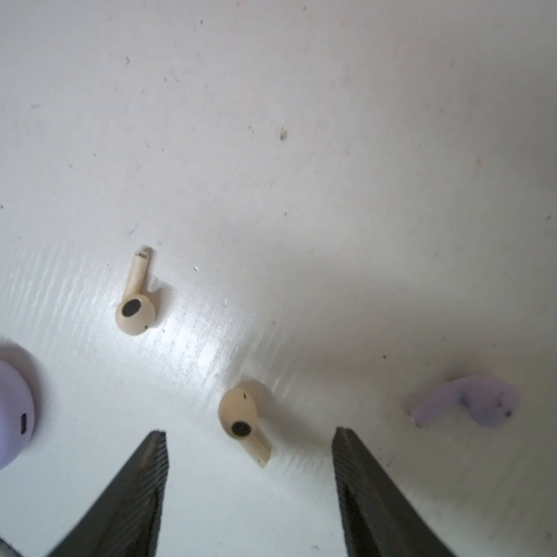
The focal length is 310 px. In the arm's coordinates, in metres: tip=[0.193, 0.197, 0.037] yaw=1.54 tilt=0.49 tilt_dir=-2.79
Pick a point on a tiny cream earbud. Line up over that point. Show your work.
Tiny cream earbud: pixel (237, 411)
Spot straight below the gripper: (262, 404)
Offset right in the picture ≈ -0.009 m
Offset up in the picture ≈ 0.000 m
Picture right, in the arm's axes = (cos(yaw), sin(yaw)) = (cos(1.54), sin(1.54)) = (0.031, 1.000)
Picture up, in the arm's axes = (-sin(yaw), cos(yaw)) = (-1.000, 0.031)
Move = offset right · picture right + offset up · picture up = -0.009 · (0.031, 1.000) + 0.000 · (-1.000, 0.031) = (0.000, -0.009) m
Goal = tip + move = (0.193, 0.197) + (0.000, -0.009) = (0.193, 0.188) m
Length of the move = √(0.000² + (-0.009)²) = 0.009 m
Already lined up (within 0.02 m)? 0.009 < 0.02, so yes
